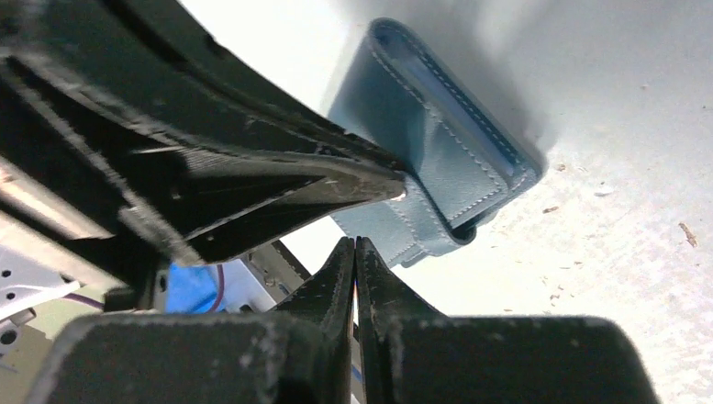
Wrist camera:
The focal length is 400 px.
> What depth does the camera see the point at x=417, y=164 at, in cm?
14.8 centimetres
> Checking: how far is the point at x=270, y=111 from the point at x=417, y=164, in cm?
5.9 centimetres
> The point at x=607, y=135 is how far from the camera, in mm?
108 millimetres
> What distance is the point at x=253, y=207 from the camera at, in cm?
13.0 centimetres
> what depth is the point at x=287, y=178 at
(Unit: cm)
13.1 centimetres
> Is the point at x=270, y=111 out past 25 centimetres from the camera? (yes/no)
no
